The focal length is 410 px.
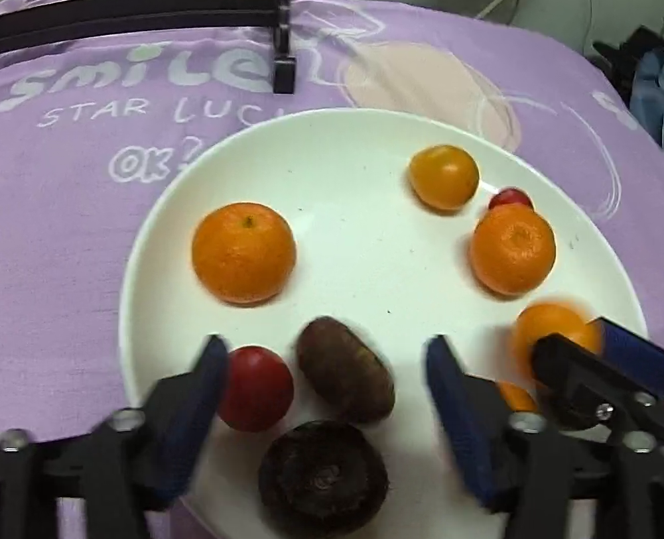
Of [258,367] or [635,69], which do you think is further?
[635,69]

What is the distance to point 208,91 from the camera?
26.4 cm

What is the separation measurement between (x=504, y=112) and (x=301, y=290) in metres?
0.24

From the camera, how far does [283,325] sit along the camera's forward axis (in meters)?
0.17

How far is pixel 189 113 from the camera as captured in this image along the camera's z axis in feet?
0.81

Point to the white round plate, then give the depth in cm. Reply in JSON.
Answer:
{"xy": [365, 241], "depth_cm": 21.0}

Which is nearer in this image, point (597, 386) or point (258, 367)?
point (597, 386)

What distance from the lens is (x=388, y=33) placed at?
1.161 ft

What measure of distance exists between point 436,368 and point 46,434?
0.15 m

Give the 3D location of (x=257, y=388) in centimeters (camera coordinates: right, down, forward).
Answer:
(-2.4, 4.0, 13.1)

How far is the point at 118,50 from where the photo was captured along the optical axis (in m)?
0.29

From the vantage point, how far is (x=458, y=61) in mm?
328

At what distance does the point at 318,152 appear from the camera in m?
0.22

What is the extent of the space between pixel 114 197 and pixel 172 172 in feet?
0.12

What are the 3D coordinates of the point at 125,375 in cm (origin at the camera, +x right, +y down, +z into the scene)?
(-6.8, 3.6, 12.0)

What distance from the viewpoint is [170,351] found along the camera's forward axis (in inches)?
5.78

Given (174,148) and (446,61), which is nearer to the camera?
(174,148)

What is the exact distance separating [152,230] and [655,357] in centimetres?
21.2
